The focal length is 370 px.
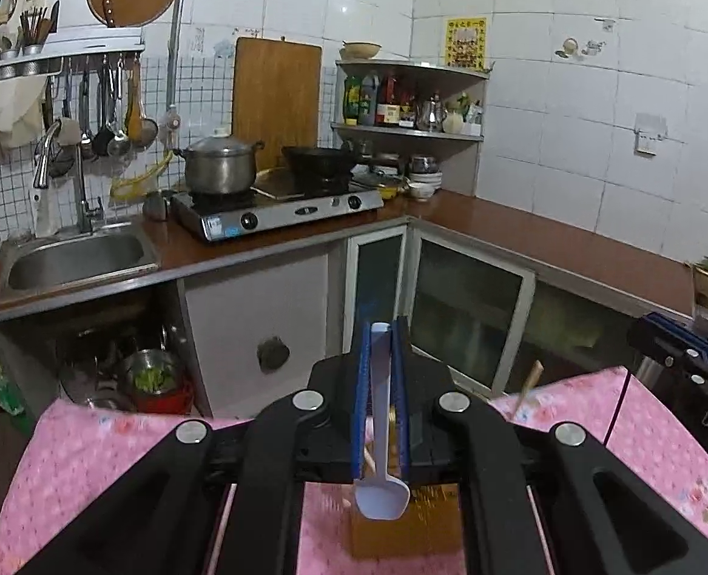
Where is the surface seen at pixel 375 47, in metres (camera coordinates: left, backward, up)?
(-0.085, -1.475, 1.103)

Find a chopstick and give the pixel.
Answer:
[529, 380]

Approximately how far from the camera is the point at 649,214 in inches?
46.68

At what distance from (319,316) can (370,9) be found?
5.070 feet

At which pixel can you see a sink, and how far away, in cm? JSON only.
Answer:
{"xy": [76, 257], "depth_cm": 89.5}

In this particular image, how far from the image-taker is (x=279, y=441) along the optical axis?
68 mm

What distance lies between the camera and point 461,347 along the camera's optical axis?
4.834ft

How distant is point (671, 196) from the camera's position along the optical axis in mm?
1085

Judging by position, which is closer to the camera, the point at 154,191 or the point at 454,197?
the point at 154,191

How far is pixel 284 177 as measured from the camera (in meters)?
1.474

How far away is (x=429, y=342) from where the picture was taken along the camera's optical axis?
1604 millimetres

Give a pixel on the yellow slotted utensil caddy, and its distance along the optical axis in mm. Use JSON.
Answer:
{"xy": [411, 529], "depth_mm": 294}

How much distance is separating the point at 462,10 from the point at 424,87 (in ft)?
1.647

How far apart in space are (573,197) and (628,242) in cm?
32.8

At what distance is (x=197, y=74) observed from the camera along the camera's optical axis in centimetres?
119.0

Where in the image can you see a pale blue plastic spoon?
(381, 497)

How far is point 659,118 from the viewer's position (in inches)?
40.11

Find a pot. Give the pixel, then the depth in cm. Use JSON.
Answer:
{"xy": [218, 167], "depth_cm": 105.5}

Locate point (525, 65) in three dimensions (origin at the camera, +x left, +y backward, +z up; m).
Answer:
(-0.794, -1.382, 1.015)

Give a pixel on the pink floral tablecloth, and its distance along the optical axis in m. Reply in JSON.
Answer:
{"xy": [95, 450], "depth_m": 0.386}

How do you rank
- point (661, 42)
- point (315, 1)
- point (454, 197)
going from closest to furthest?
point (661, 42) < point (315, 1) < point (454, 197)

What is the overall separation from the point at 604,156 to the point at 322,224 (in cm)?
121.5
